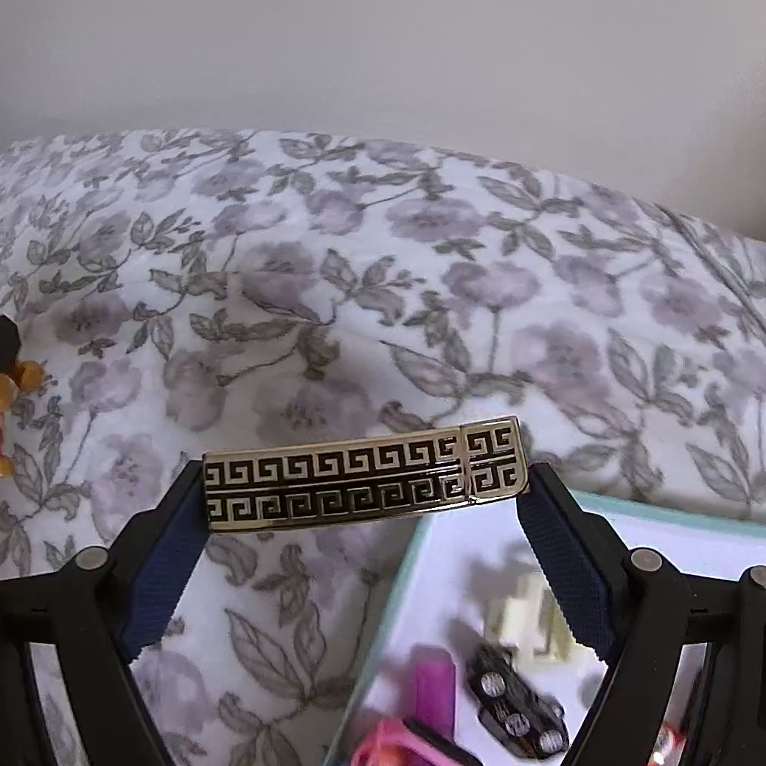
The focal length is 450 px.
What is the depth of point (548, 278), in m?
0.311
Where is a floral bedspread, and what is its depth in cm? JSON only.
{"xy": [355, 279], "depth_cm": 32.4}
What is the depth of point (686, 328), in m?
0.277
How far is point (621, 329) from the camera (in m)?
0.281
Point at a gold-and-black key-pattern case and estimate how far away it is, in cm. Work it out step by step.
Pixel: (362, 472)
Opposite edges: (360, 440), (371, 521)
Apparent span = sqrt((371 - 360)^2 + (521 - 440)^2) = 82 px
Actual span: about 1.9 cm
Depth = focal length * actual span / apparent span = 450 * 1.9 / 82 = 10.4 cm
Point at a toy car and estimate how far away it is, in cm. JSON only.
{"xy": [517, 702], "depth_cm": 14.4}
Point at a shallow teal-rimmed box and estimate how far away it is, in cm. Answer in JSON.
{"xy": [717, 536], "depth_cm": 18.6}
